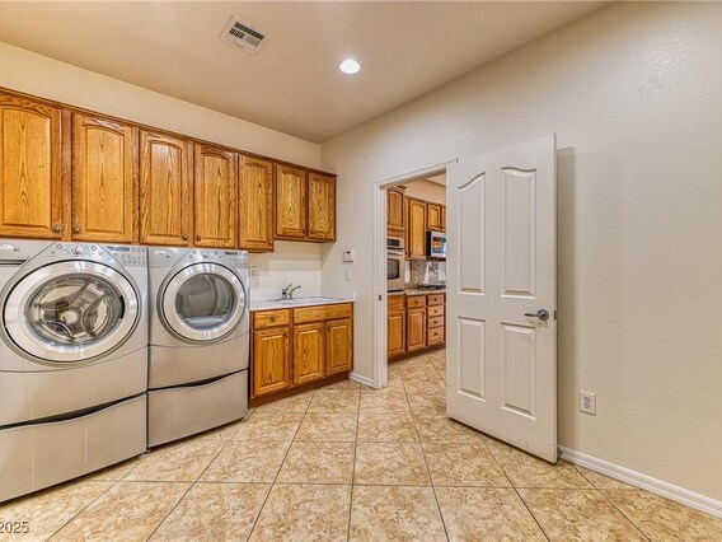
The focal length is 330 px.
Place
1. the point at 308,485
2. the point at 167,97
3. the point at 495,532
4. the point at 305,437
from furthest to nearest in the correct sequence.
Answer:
the point at 167,97 > the point at 305,437 > the point at 308,485 > the point at 495,532

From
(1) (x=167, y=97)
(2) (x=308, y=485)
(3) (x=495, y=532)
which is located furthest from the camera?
(1) (x=167, y=97)

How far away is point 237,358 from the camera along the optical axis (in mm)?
2541

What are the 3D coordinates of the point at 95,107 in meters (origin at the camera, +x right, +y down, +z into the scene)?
(-1.99, -1.23, 2.46)

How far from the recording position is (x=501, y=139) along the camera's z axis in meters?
2.29

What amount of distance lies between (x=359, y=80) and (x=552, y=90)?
136cm

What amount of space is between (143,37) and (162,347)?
1997 mm

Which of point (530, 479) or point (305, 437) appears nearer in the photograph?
point (530, 479)

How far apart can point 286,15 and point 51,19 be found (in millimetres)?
1396

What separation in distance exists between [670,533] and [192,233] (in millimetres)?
3274

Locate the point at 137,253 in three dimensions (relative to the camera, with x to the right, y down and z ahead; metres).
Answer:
(-1.41, -0.11, 2.08)

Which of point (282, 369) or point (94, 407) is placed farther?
point (282, 369)

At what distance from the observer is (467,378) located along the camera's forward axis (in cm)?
240

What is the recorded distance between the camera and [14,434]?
1671 millimetres

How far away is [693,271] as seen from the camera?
157 cm

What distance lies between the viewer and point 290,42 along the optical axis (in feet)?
6.92

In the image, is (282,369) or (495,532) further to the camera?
(282,369)

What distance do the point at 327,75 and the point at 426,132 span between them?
912 mm

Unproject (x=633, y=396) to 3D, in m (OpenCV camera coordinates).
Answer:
(1.48, 0.68, 1.75)

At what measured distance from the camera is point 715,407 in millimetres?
1527

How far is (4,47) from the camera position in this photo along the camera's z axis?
2.15m

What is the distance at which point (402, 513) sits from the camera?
5.16 ft

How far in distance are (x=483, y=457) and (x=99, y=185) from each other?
9.89ft
